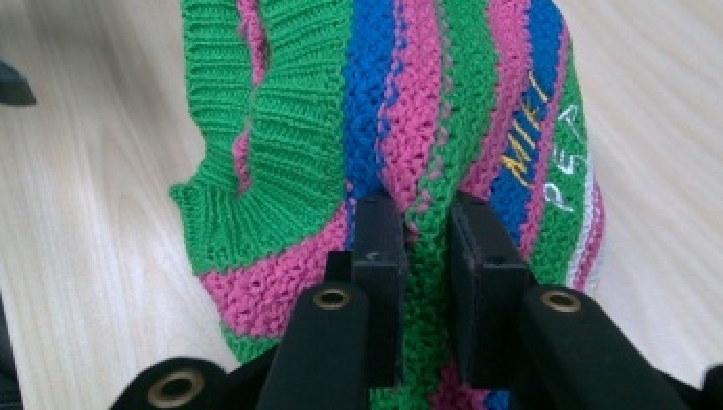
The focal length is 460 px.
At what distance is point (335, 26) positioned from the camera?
10.9 centimetres

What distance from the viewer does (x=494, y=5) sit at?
0.429 ft

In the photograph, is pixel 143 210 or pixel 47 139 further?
pixel 47 139

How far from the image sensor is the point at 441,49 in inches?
4.14

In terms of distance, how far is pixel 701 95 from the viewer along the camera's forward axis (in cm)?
23.3

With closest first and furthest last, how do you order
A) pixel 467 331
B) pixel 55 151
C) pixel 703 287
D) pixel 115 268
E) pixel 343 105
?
pixel 467 331 → pixel 343 105 → pixel 703 287 → pixel 115 268 → pixel 55 151

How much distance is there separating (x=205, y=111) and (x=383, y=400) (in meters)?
0.105

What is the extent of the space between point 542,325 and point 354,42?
0.073 meters

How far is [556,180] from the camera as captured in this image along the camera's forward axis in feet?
0.424

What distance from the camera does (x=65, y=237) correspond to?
0.236m

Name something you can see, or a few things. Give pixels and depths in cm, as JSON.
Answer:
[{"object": "striped knit garment", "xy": [423, 99], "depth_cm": 9.6}]

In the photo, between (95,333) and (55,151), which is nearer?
(95,333)

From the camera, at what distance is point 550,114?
132 mm

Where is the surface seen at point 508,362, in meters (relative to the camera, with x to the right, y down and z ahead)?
(0.024, 0.026, 0.075)

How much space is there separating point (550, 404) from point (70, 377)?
223 mm

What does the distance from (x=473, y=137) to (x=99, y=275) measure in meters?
0.204

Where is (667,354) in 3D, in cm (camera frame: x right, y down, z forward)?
(13.1, 6.4, 19.1)

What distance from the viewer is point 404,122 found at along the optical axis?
0.096 meters
